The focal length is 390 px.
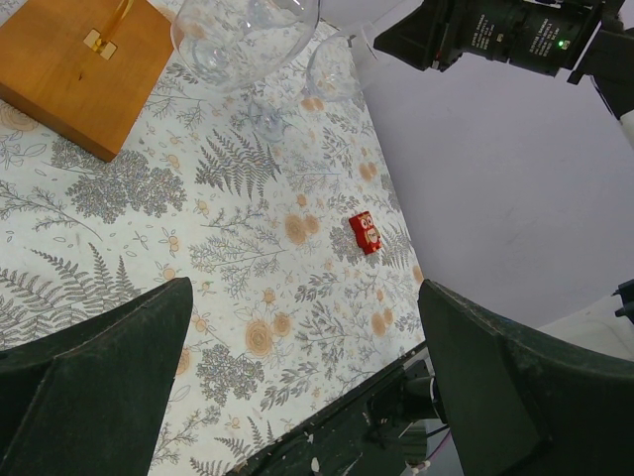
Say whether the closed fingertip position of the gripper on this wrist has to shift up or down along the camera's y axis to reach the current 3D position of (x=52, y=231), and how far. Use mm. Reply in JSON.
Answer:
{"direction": "up", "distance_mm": 26}

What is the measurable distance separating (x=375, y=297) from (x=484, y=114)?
44.4 cm

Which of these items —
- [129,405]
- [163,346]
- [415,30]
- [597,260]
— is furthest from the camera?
[597,260]

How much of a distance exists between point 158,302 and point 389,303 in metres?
0.61

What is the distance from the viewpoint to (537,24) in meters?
0.36

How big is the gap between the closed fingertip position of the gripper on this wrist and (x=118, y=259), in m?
0.26

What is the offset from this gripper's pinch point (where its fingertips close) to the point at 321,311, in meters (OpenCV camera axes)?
(0.018, 0.079, 0.391)

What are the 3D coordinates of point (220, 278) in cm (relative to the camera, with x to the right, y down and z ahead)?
(-9.8, 4.0, 42.9)

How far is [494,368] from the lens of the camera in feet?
0.29

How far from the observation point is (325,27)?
0.84 metres

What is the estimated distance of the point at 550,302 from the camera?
727 mm

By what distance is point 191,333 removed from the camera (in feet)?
1.25

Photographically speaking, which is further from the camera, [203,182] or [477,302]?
[477,302]

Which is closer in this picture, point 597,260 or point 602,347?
point 602,347

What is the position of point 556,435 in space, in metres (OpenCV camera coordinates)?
(0.044, 0.034, 0.068)

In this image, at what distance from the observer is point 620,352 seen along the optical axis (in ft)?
1.36

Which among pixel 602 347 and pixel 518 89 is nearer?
pixel 602 347

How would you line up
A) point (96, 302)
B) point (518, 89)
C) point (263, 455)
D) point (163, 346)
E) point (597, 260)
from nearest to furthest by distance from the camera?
point (163, 346)
point (96, 302)
point (263, 455)
point (597, 260)
point (518, 89)

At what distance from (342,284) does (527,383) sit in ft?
1.72

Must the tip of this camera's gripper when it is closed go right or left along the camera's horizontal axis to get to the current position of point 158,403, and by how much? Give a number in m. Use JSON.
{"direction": "left", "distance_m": 0.045}

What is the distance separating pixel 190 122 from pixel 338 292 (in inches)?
12.22

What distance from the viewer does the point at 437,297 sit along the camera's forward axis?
0.13 m

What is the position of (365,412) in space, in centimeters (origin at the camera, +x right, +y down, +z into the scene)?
(7.9, 23.9, 54.4)

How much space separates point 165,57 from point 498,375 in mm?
474

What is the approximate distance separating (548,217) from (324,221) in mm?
438

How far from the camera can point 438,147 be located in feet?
2.75

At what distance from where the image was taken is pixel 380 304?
2.184 feet
